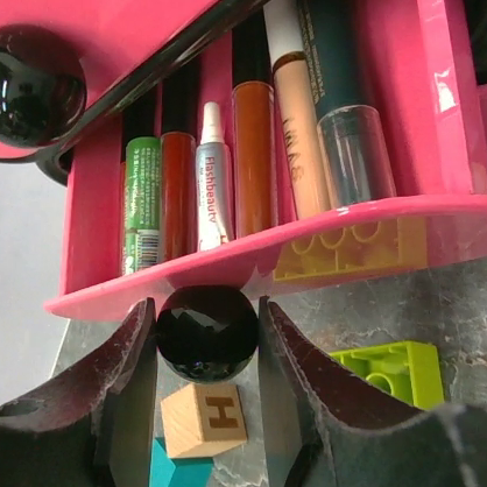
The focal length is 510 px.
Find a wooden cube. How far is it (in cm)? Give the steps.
Pixel: (202, 408)
Edge pixels: (164, 424), (242, 415)
Apparent span = √((242 − 164)² + (424 − 415)²) = 79 px
Physical span ≈ 4.0 cm
Distance = focal length × physical span / apparent span = 510 × 4.0 / 79 = 25.8 cm
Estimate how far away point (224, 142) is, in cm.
17.5
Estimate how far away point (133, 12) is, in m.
0.117
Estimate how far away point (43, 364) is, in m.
0.534
